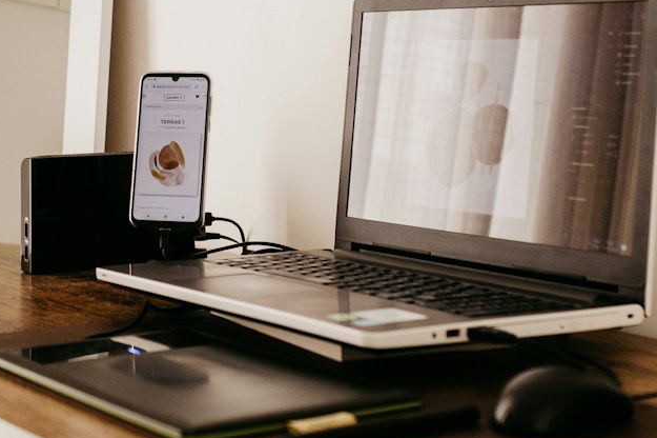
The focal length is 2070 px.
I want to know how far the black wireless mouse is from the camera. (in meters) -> In this image, the depth of the black wireless mouse is roughly 1.35 m.
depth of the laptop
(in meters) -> From the lens, the laptop is about 1.79 m away.
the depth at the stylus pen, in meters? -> Seen from the camera, the stylus pen lies at a depth of 1.36 m.
